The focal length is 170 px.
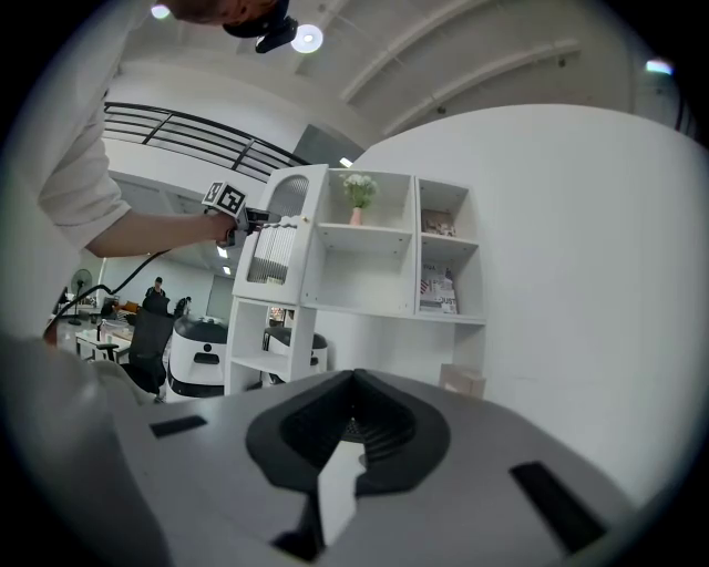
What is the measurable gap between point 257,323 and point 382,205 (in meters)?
0.891

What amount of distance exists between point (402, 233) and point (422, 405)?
2.028 feet

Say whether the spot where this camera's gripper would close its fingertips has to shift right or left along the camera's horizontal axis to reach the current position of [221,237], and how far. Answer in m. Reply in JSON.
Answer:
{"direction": "left", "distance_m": 0.321}

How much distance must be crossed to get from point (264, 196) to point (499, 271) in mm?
1080

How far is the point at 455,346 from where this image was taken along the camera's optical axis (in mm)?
709

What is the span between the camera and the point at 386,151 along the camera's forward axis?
1.723 meters

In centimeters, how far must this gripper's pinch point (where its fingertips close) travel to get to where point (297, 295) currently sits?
48.1

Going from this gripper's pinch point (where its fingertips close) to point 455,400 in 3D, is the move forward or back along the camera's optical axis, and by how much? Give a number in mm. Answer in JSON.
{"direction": "back", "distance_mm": 44}

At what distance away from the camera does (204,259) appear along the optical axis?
13.012 feet

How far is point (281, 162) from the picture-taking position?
221.0cm

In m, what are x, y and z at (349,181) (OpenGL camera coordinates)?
(-0.027, 0.446, -0.654)

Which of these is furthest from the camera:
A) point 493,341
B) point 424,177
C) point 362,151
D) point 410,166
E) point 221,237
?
point 362,151

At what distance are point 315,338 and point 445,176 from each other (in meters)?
1.684

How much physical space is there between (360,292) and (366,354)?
0.679 metres

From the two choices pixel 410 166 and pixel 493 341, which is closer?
pixel 493 341

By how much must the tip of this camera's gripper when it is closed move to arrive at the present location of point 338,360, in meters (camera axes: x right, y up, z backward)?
(-0.155, -0.659, -1.368)

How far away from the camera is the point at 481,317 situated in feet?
1.712

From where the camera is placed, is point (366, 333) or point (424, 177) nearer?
point (424, 177)

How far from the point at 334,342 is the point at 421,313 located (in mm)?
1241

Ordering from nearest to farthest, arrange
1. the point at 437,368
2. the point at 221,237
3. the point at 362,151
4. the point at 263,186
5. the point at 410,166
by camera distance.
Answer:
1. the point at 221,237
2. the point at 437,368
3. the point at 410,166
4. the point at 263,186
5. the point at 362,151

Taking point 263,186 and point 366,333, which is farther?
point 263,186

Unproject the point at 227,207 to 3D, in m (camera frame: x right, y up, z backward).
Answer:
(-0.283, 0.170, -0.297)

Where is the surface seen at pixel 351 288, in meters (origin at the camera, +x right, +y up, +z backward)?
(-0.020, -0.021, -0.804)

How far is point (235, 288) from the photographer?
577 millimetres

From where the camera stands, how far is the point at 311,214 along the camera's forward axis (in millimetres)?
607

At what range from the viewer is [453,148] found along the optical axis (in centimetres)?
93.2

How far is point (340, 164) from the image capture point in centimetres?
364.9
